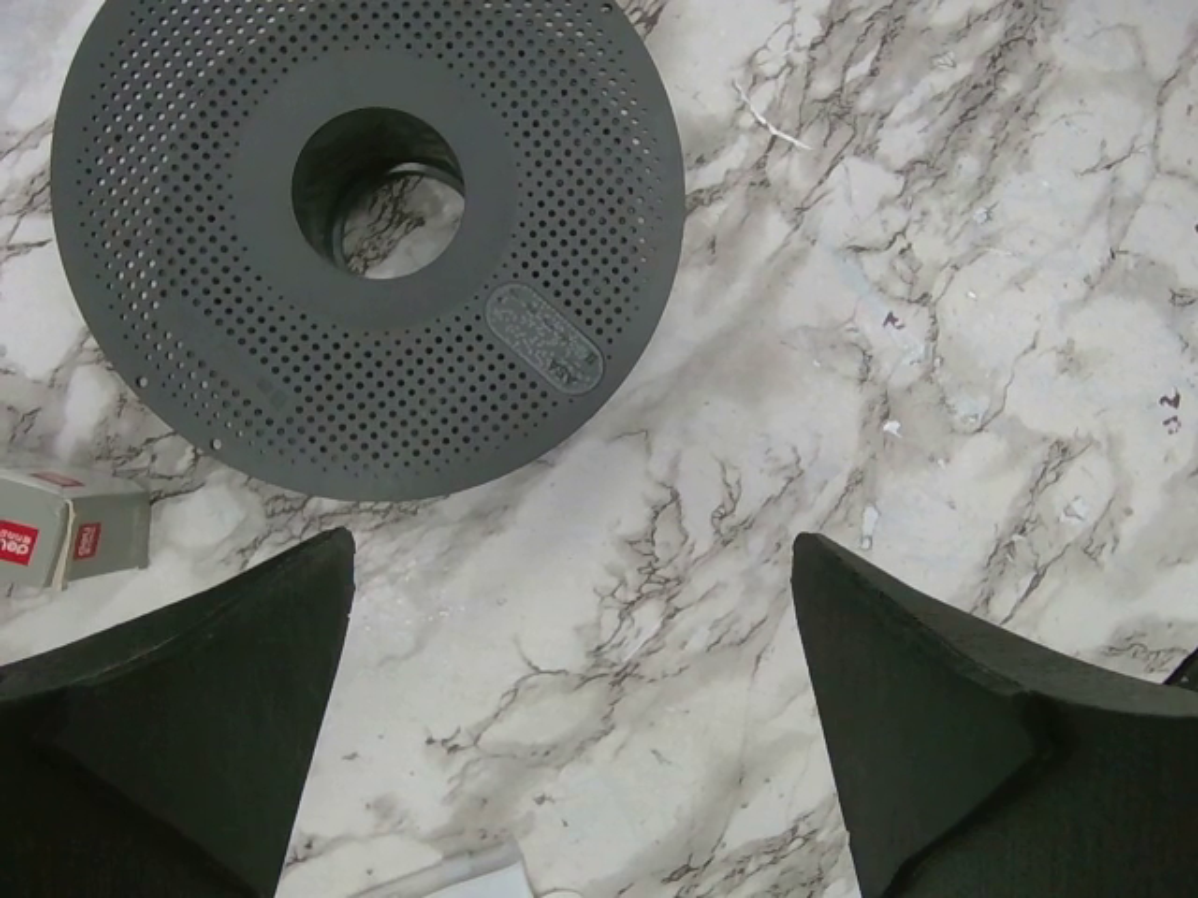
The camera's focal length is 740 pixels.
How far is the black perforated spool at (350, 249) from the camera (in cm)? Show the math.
True size ≈ 19.5 cm
Endpoints: (60, 249), (678, 249)
Size in pixels = 678 − 60 = 618 px
Depth = focal length × true size ÷ size in pixels = 740 × 19.5 ÷ 618 = 23.3 cm
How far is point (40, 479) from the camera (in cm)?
24.4
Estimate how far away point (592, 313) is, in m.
0.241
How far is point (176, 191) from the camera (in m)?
0.231
